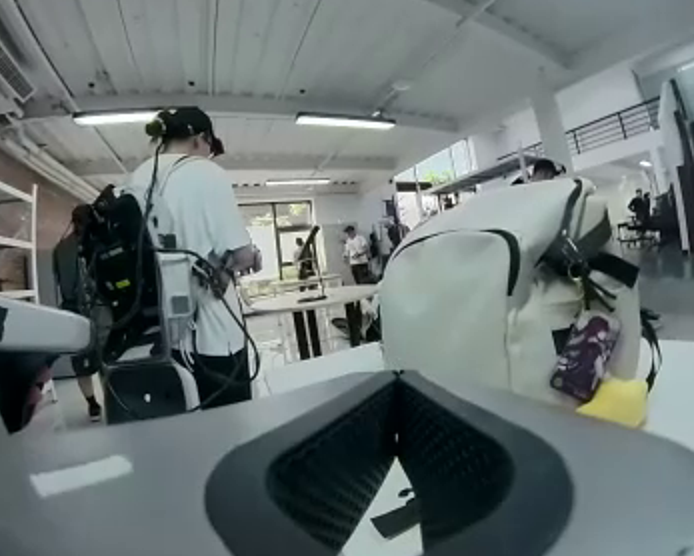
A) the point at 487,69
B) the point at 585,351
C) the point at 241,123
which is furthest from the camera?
the point at 241,123

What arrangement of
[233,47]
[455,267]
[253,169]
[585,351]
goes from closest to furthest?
[585,351]
[455,267]
[233,47]
[253,169]

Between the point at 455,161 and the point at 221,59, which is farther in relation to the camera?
the point at 455,161

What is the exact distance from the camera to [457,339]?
32.1cm

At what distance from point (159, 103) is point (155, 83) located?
0.794ft

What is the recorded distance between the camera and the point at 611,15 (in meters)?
1.42

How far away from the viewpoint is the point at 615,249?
255mm

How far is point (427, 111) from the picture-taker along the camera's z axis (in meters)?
3.56

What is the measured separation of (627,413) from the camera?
21.4 centimetres

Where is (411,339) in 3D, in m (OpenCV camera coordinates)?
(0.081, 0.080, 0.385)

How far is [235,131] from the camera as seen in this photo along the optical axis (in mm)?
3648

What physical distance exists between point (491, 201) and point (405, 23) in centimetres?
251.0

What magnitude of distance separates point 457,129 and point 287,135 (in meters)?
2.47

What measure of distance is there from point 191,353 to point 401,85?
9.153 feet

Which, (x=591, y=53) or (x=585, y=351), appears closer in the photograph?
(x=585, y=351)

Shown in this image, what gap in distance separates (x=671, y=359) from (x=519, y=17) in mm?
2923

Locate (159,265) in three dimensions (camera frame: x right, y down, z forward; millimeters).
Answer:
(-467, -20, 713)

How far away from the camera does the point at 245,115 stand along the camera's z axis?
296.4cm

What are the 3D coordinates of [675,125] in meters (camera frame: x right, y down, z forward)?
(5.674, -2.487, 2.920)

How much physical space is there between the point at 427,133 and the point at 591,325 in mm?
4490

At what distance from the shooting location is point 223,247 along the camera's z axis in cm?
88.3

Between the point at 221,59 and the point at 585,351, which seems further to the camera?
the point at 221,59

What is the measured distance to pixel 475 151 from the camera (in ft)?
15.19
